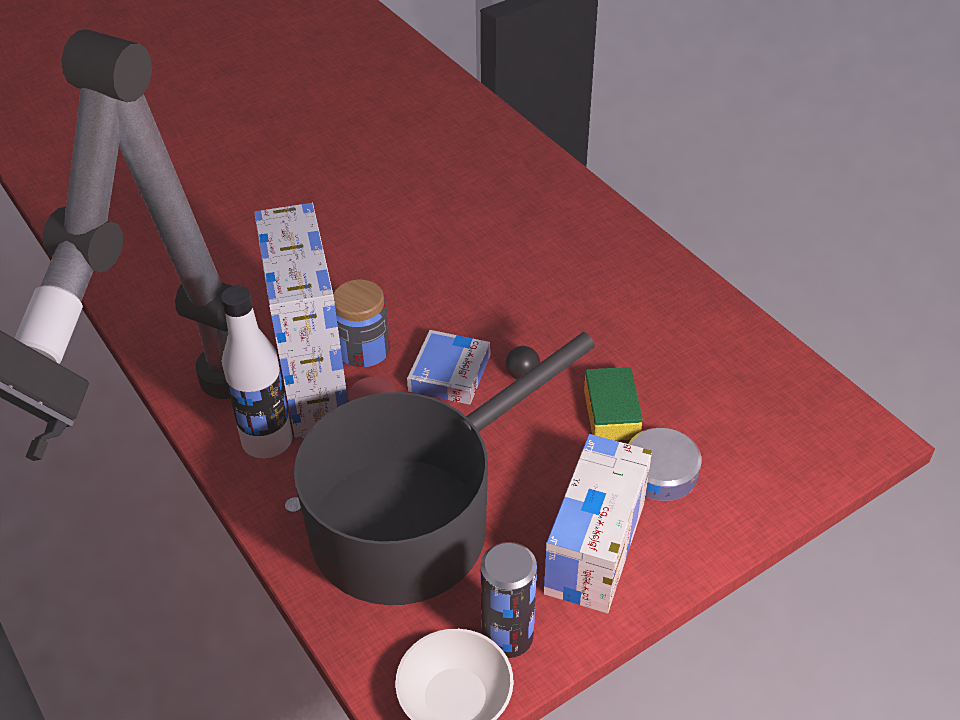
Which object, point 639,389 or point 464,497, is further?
point 639,389

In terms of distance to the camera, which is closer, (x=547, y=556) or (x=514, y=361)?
(x=547, y=556)

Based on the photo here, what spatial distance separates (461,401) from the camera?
141.6 centimetres

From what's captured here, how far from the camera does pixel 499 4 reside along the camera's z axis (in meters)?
2.556

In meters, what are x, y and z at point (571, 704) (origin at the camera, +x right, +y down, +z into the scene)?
(0.158, 0.595, 2.019)

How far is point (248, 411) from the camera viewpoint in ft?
4.274

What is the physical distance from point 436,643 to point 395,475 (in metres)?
0.235

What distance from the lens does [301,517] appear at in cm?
130.3

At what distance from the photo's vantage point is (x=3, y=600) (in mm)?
2174

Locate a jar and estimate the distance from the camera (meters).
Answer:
(362,323), 1.403 meters

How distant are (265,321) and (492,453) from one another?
36.8 centimetres

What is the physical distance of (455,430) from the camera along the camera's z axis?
4.196ft

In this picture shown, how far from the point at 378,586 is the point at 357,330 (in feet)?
1.123

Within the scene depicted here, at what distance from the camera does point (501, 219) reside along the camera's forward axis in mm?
1660

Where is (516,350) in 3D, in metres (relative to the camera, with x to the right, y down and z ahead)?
(0.044, -0.012, 1.422)

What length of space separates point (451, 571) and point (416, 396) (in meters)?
0.193

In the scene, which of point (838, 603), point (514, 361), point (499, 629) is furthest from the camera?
point (838, 603)

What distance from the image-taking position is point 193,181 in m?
1.727
